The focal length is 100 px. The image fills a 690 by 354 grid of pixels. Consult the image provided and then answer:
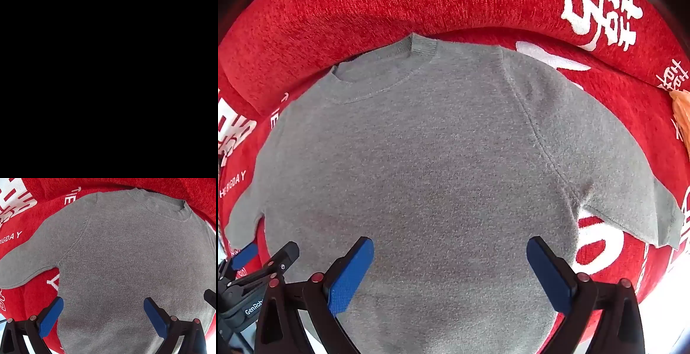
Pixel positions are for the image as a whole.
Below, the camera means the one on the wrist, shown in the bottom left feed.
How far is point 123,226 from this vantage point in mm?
136

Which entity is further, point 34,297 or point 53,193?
point 53,193

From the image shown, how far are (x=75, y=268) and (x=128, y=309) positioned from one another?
92 mm

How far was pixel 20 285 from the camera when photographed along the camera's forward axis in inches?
5.46

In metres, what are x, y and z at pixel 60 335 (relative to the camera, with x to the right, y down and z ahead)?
(-0.077, 0.116, 0.115)

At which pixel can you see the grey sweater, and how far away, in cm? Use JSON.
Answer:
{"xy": [117, 264], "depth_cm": 12.5}

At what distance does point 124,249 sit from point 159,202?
139 millimetres

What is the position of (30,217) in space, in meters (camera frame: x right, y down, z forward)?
(-0.210, -0.137, 0.176)

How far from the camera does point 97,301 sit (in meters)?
0.12

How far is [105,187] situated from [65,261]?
0.614 ft

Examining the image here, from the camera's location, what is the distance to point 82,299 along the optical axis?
0.12 meters

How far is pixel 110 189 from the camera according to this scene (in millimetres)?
168

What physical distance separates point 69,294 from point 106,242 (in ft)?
0.29

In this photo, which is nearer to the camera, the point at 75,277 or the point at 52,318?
the point at 52,318

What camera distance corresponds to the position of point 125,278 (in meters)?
0.12

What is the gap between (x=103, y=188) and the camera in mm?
168

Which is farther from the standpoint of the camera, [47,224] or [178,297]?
[47,224]

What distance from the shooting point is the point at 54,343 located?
0.12 metres
